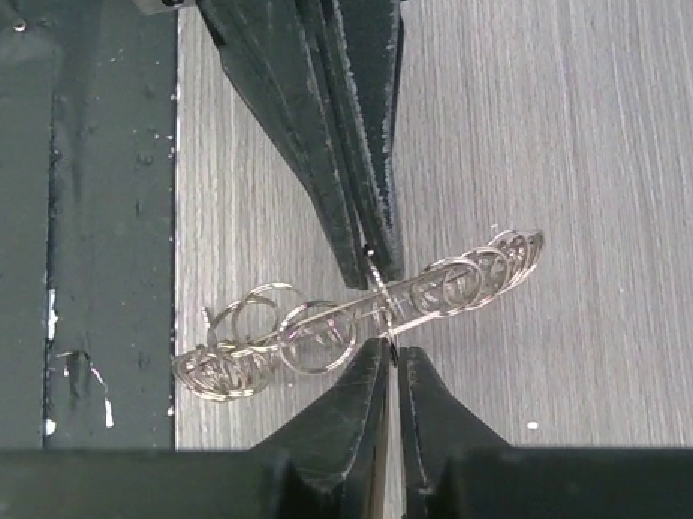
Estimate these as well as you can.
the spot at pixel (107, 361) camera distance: 11.9 inches
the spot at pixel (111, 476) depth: 1.3 inches
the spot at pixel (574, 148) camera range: 13.5 inches
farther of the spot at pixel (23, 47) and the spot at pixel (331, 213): The spot at pixel (23, 47)
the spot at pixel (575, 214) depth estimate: 13.2 inches
